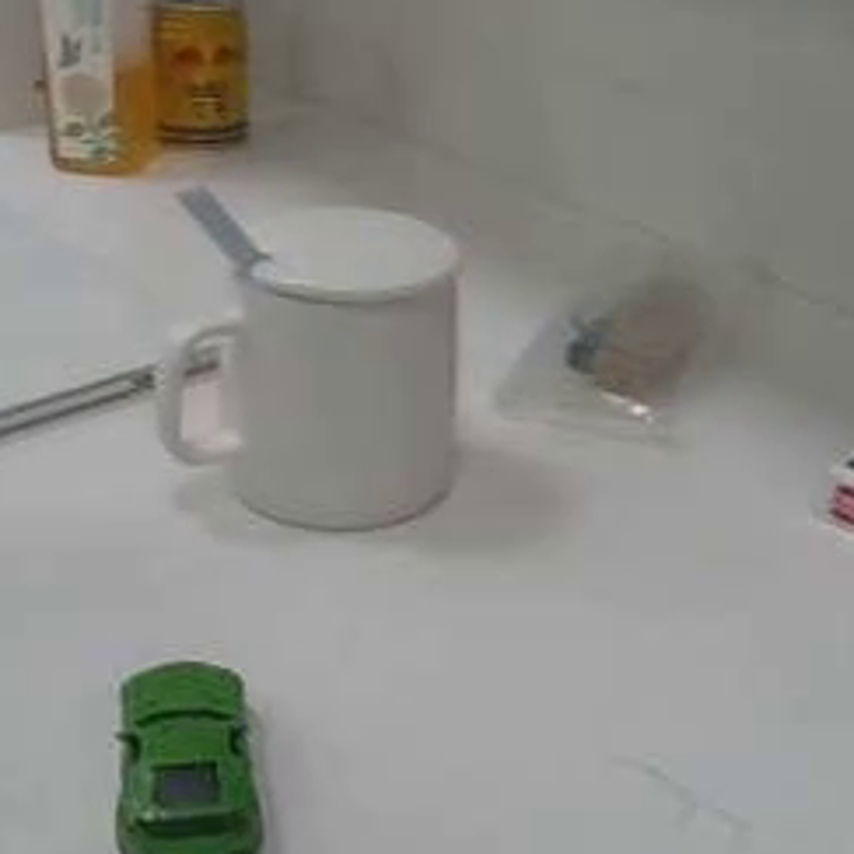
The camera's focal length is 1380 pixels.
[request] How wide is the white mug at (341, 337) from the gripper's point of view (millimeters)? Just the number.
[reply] 107
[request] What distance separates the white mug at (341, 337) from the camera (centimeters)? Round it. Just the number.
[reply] 48
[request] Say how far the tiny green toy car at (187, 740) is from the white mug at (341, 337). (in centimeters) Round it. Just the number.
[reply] 17
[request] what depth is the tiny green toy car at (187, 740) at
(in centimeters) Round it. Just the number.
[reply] 38
